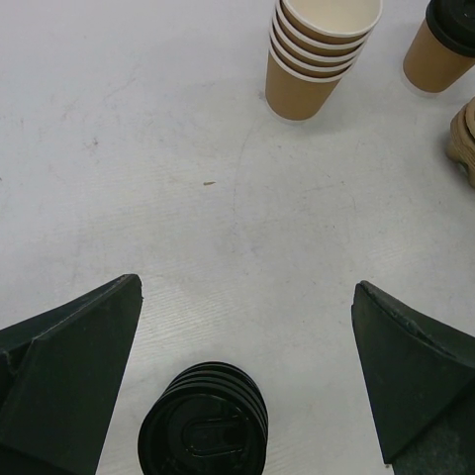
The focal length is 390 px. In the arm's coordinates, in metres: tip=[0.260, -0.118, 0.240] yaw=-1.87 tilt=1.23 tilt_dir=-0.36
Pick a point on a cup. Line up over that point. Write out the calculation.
Cup: at (461, 32)
Spot straight below the gripper: (216, 339)
Gap right in the picture: about 0.226 m
Gap up in the picture: about 0.294 m
Picture right, in the arm's axes = (cos(yaw), sin(yaw)) = (cos(-1.87), sin(-1.87)) = (-0.295, -0.956)
Picture up, in the arm's axes = (-sin(yaw), cos(yaw)) = (0.956, -0.295)
Move = gap right * picture right + gap up * picture up = 0.226 * (-0.295, -0.956) + 0.294 * (0.956, -0.295) = (0.214, -0.303) m
Target = tip + move = (0.260, -0.118) + (0.214, -0.303) = (0.474, -0.421) m
Length of the move = sqrt(0.214^2 + (-0.303)^2) = 0.371 m
Lined up to begin with (within 0.02 m)? 0.371 >= 0.02, so no
